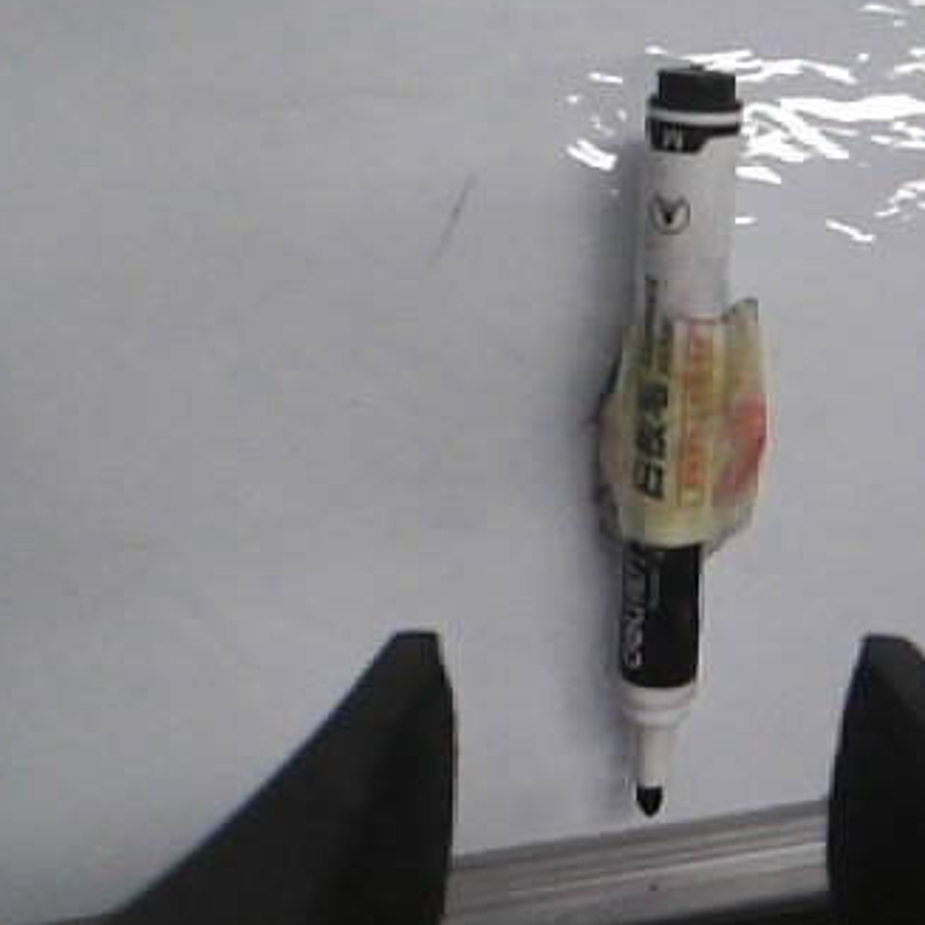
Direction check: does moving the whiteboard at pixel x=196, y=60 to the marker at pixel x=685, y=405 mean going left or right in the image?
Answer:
right
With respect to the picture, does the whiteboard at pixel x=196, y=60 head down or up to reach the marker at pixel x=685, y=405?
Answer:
down
